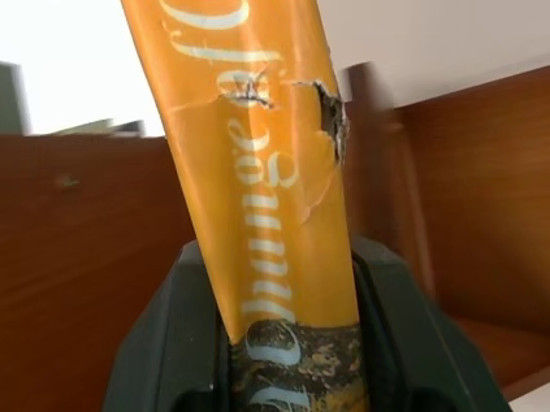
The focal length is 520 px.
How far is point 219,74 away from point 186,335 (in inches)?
1.30

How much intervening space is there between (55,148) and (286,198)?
16.6 centimetres

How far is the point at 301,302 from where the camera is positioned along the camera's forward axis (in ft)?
0.210

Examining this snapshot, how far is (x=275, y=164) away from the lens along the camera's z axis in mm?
63

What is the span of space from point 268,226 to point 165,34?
2.7 centimetres

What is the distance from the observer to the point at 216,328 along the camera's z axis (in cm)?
6.6

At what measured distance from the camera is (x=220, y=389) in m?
0.061

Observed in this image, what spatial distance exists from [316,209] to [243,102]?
0.052 ft

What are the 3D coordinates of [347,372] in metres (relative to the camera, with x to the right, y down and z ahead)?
(0.009, 0.021, 0.066)

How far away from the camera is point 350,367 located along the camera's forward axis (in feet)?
0.217

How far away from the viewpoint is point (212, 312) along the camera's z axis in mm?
67

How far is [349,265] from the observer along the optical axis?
0.220 feet

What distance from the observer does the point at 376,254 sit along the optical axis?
0.081 m

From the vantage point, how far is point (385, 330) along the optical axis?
6.7 centimetres

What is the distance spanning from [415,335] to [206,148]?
0.035 metres

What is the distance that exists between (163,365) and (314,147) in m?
0.032

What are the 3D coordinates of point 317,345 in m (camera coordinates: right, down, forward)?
(0.005, 0.017, 0.064)

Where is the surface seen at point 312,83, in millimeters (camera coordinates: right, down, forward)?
(4, -15, 64)
